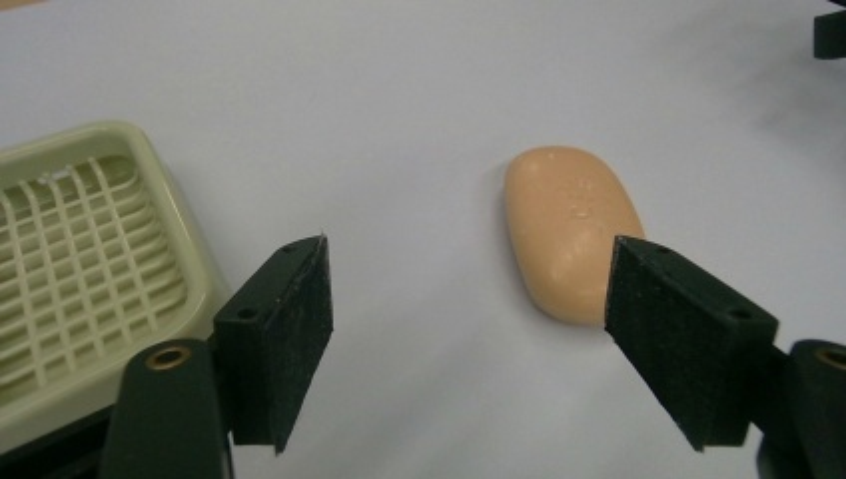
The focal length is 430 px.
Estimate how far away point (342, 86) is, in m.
0.261
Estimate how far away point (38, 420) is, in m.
0.123
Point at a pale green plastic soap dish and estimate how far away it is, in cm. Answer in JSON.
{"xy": [112, 288], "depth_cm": 16.0}
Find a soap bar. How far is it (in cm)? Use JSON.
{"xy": [567, 204], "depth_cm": 18.3}
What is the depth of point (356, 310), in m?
0.177
